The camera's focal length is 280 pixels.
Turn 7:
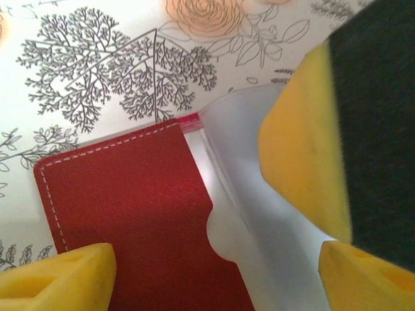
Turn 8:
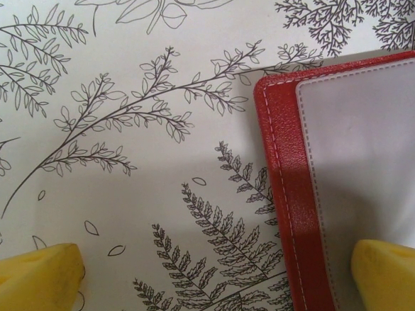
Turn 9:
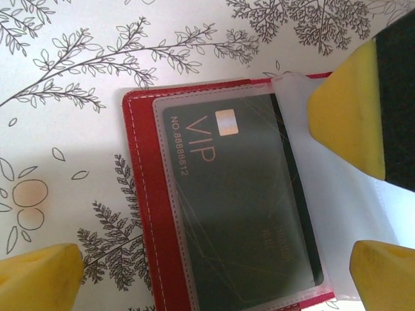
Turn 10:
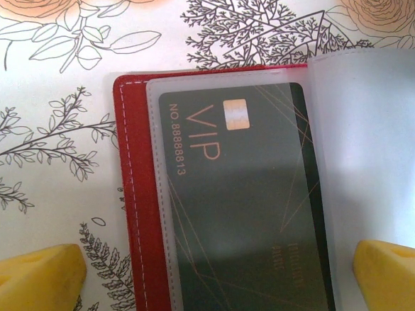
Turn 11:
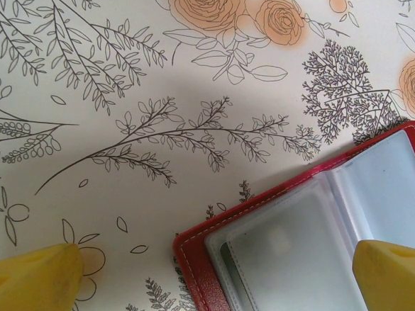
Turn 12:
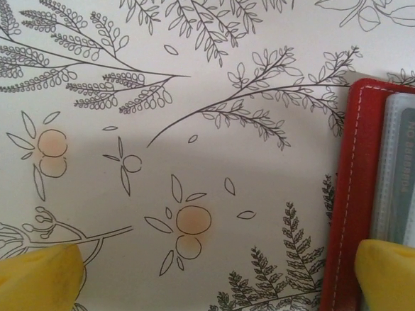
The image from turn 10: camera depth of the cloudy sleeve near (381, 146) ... 9.9 cm
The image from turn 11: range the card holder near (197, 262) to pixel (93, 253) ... 4.0 cm
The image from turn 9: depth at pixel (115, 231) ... 11.4 cm
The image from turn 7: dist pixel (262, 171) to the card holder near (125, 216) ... 5.9 cm
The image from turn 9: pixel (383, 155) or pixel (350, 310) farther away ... Pixel (350, 310)
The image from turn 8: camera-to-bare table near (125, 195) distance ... 10.1 cm
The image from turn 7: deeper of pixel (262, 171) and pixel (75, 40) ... Pixel (75, 40)
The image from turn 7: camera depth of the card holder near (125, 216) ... 10.9 cm
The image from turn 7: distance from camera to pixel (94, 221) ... 10.7 cm
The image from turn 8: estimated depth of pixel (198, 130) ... 10.1 cm
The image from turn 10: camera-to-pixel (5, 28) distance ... 10.7 cm
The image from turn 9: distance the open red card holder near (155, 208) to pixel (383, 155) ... 8.0 cm
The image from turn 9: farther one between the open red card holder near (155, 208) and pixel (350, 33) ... Pixel (350, 33)
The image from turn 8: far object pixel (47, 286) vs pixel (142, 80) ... Pixel (142, 80)
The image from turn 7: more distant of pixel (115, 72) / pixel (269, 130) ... Pixel (115, 72)
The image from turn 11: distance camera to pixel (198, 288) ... 11.3 cm
